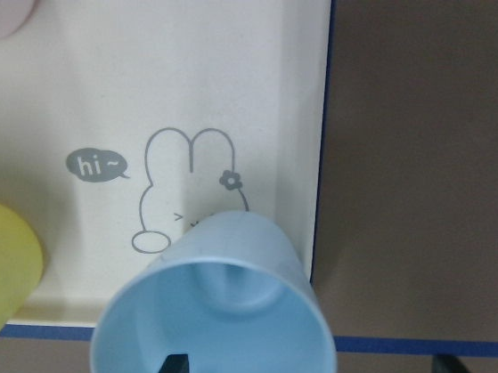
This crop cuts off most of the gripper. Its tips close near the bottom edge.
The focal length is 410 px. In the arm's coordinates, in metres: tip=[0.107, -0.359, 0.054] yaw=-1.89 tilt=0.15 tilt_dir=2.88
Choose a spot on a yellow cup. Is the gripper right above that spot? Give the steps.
Yellow cup: pixel (18, 248)
Going straight down, the gripper lands at: (314, 363)
Offset right in the image: about -0.130 m
Offset up in the image: about 0.038 m
Image right, in the arm's axes = (cos(yaw), sin(yaw)) = (cos(-1.89), sin(-1.89)) = (-0.314, -0.949)
Image up, in the arm's axes = (-sin(yaw), cos(yaw)) = (0.949, -0.314)
Move = offset right * image right + offset up * image up = -0.130 * (-0.314, -0.949) + 0.038 * (0.949, -0.314) = (0.077, 0.111) m
Goal = tip + move = (0.107, -0.359) + (0.077, 0.111) = (0.184, -0.248) m
Distance to move = sqrt(0.077^2 + 0.111^2) = 0.135 m
Lined up (within 0.02 m)? 0.135 >= 0.02, so no
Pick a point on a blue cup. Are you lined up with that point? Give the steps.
Blue cup: pixel (225, 298)
Going straight down, the gripper lands at: (314, 363)
Offset right in the image: about -0.042 m
Offset up in the image: about 0.001 m
Image right, in the arm's axes = (cos(yaw), sin(yaw)) = (cos(-1.89), sin(-1.89)) = (-0.314, -0.949)
Image up, in the arm's axes = (-sin(yaw), cos(yaw)) = (0.949, -0.314)
Move = offset right * image right + offset up * image up = -0.042 * (-0.314, -0.949) + 0.001 * (0.949, -0.314) = (0.014, 0.040) m
Goal = tip + move = (0.107, -0.359) + (0.014, 0.040) = (0.121, -0.319) m
Distance to move = sqrt(0.014^2 + 0.040^2) = 0.042 m
Lined up (within 0.02 m)? 0.042 >= 0.02, so no
